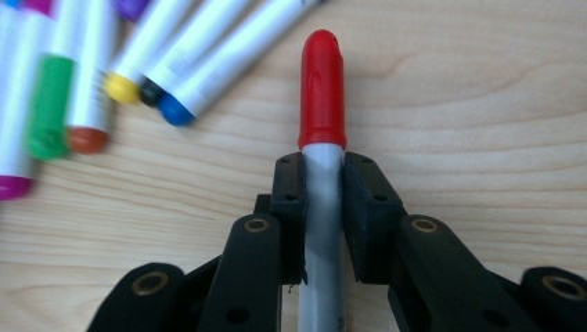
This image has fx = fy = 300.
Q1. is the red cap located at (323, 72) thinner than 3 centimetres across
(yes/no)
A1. yes

